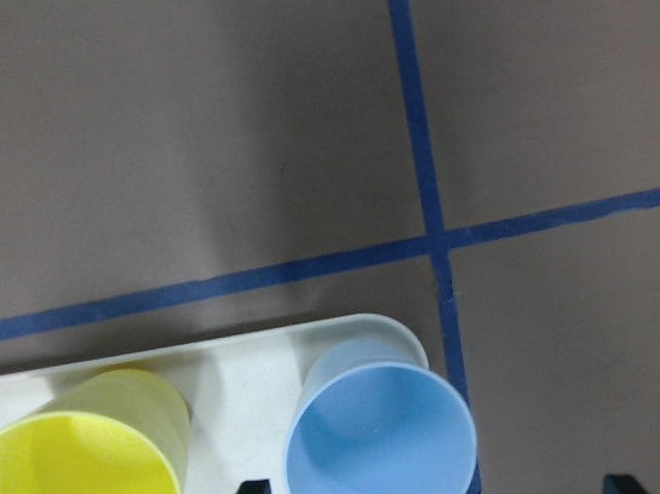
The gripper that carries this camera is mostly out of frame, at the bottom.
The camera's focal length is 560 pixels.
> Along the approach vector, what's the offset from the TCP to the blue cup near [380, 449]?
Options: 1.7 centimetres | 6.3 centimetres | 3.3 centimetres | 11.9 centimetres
11.9 centimetres
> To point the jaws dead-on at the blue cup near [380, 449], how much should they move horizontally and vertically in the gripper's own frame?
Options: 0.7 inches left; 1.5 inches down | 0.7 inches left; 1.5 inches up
0.7 inches left; 1.5 inches down
